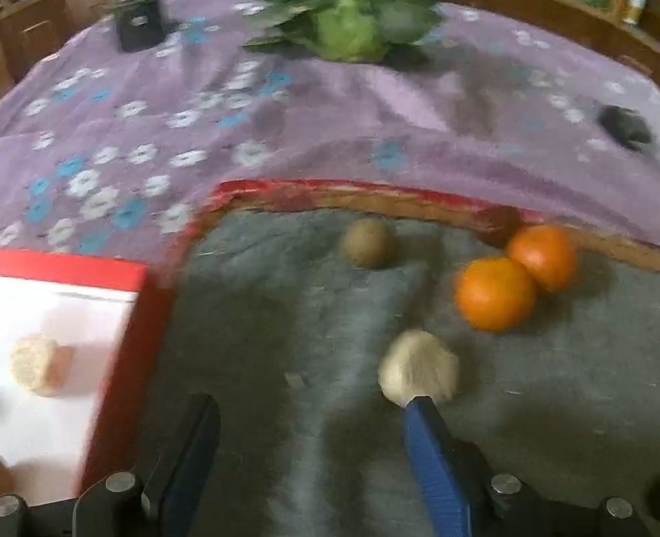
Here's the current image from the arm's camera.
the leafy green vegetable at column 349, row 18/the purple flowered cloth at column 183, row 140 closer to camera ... the purple flowered cloth
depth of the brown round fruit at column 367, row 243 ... 17.2 centimeters
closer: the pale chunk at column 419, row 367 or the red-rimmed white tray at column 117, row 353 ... the red-rimmed white tray
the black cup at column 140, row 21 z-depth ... 33.5 centimeters
